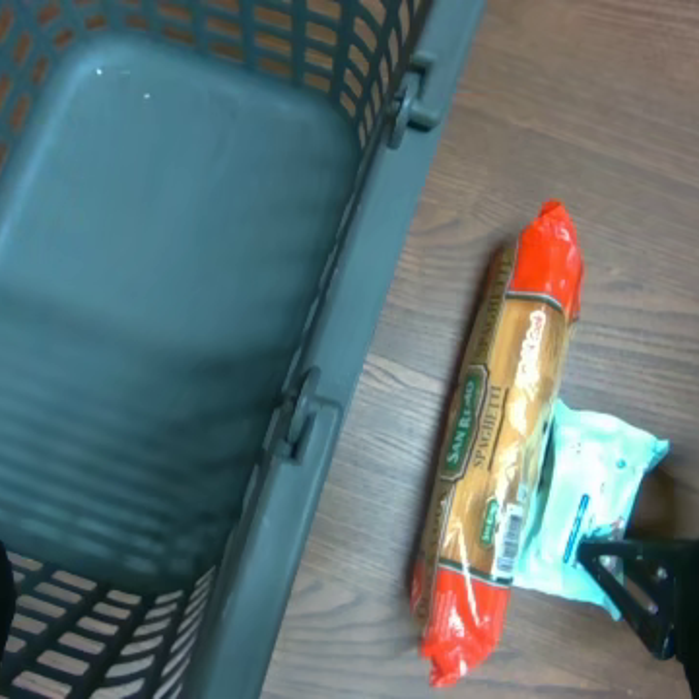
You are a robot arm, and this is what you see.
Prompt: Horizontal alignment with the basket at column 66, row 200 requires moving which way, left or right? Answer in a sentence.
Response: For alignment with the basket at column 66, row 200, the direction of travel is left.

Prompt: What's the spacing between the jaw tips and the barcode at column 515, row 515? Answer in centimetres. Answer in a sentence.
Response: Right now, the barcode at column 515, row 515 is 32.3 centimetres from the gripper tips.

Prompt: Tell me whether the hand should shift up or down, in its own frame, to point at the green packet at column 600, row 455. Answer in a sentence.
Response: For pointing at the green packet at column 600, row 455, the required vertical shift in gripper coordinates is down.

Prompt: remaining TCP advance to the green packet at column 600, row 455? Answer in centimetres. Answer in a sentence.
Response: Measured along the approach axis, the fingertips are short of the green packet at column 600, row 455 by 27.9 centimetres.

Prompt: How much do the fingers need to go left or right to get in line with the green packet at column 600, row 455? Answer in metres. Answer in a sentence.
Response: I need to move sideways to line up with the green packet at column 600, row 455, and the move is 0.178 metres to the right.

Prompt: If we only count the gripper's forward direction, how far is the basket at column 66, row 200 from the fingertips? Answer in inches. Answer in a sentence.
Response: Depth-wise, along the approach, the basket at column 66, row 200 lies in front of the fingers by 14.6 inches.

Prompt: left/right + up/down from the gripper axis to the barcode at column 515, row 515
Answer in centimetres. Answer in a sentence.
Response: In the gripper's frame, pointing the fingers straight at the barcode at column 515, row 515 calls for a shift of 11.1 centimetres to the right and 19.1 centimetres down.

